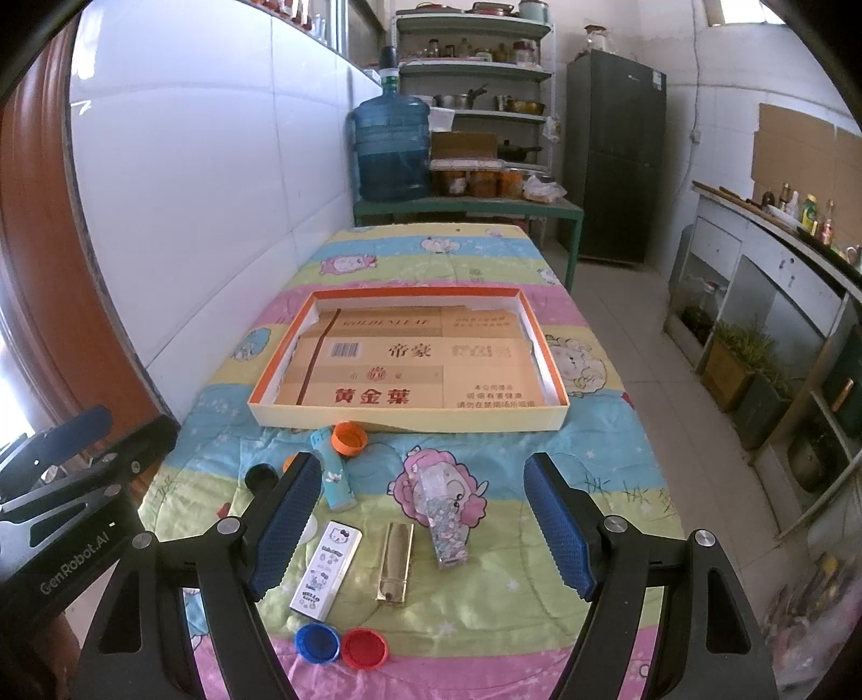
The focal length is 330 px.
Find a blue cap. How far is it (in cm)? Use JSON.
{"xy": [317, 644], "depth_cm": 15.5}
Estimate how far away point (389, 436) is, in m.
0.296
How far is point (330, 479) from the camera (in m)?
0.252
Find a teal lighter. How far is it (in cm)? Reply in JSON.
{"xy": [333, 474], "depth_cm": 25.5}
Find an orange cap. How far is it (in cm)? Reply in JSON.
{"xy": [349, 439], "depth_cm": 27.7}
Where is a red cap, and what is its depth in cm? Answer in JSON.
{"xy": [365, 649], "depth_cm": 15.4}
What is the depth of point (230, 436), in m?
0.295
